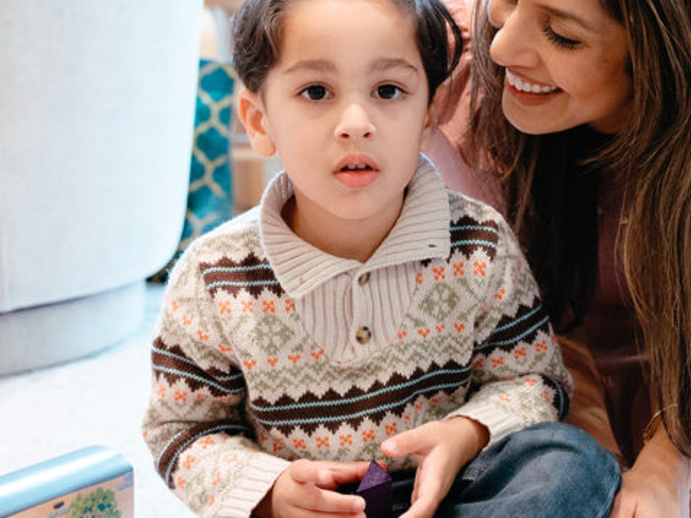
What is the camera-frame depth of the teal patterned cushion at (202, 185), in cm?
254.3
